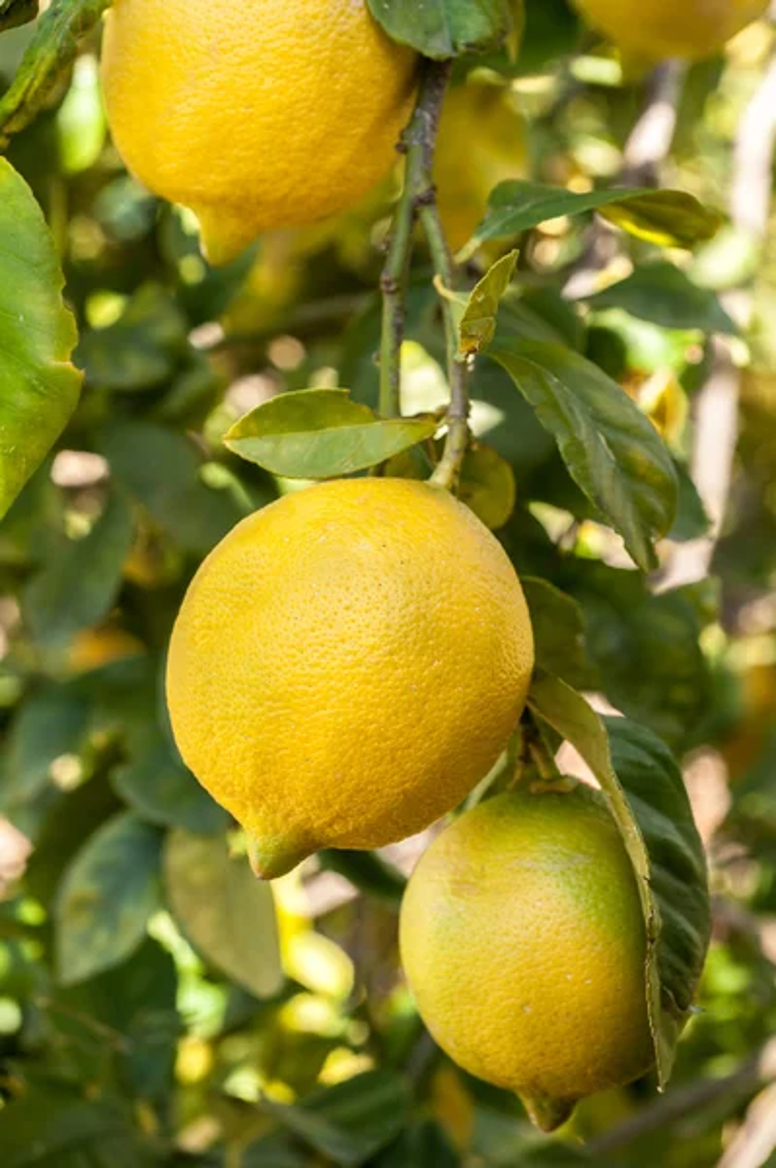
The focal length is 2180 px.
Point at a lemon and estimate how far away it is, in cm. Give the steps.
Location: (347, 666)
Opposite edges: (246, 830), (456, 503)
Span in pixels = √((456 − 246)² + (830 − 503)²) = 389 px
Physical span ≈ 7.4 cm
Distance = focal length × physical span ÷ span in pixels = 2180 × 7.4 ÷ 389 = 41.5 cm
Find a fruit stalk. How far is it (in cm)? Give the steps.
Location: (403, 228)
Opposite edges: (384, 415), (434, 61)
Span in pixels = √((434 − 384)² + (415 − 61)²) = 358 px
Physical span ≈ 7.8 cm
Distance = focal length × physical span ÷ span in pixels = 2180 × 7.8 ÷ 358 = 47.5 cm
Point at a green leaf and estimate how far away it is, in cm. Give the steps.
Location: (650, 847)
Opposite edges: (564, 684), (666, 1081)
Span in pixels = √((666 − 564)² + (1081 − 684)²) = 410 px
Physical span ≈ 8.4 cm
Distance = focal length × physical span ÷ span in pixels = 2180 × 8.4 ÷ 410 = 44.7 cm
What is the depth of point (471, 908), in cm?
44.9
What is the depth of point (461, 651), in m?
0.413
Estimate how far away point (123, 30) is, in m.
0.466
